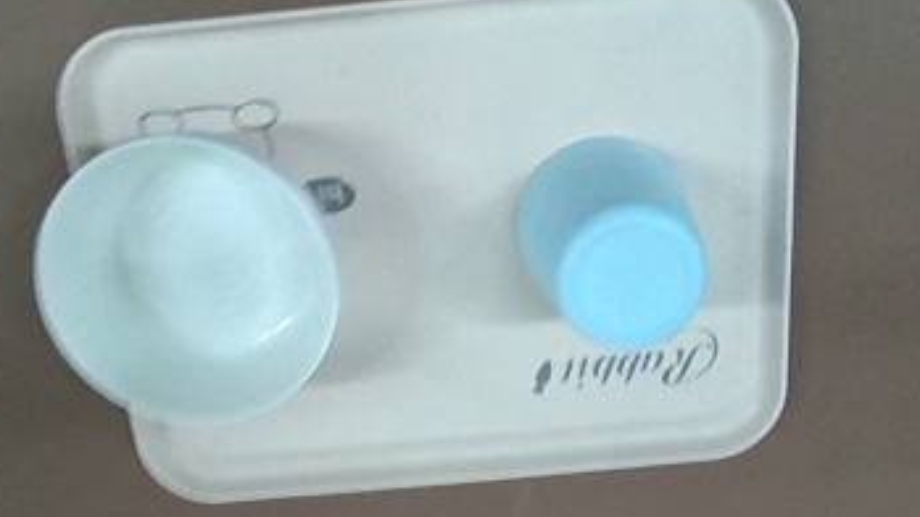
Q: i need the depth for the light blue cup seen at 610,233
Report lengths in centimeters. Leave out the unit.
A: 36.7
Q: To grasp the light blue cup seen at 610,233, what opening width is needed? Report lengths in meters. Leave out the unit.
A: 0.063
